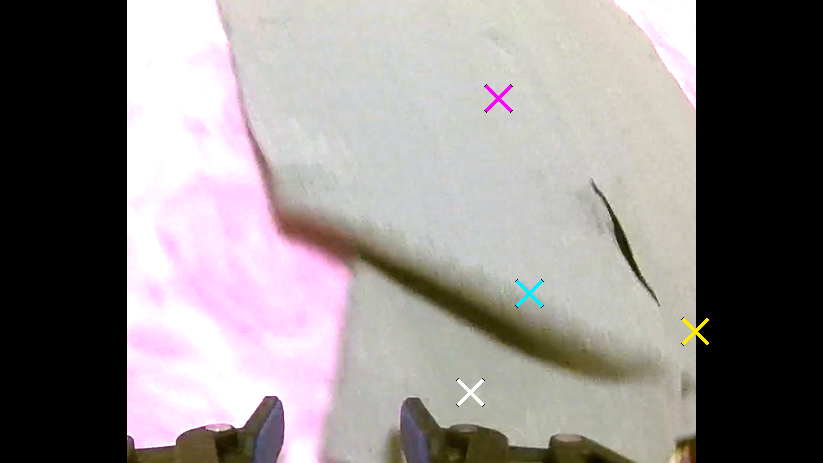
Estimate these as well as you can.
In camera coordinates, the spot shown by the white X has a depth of 0.220 m.
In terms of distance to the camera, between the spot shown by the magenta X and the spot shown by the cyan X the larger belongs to the spot shown by the magenta X.
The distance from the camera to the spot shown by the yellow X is 0.302 m.
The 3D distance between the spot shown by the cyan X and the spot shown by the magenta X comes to 0.154 m.
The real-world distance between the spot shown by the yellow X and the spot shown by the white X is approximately 0.202 m.
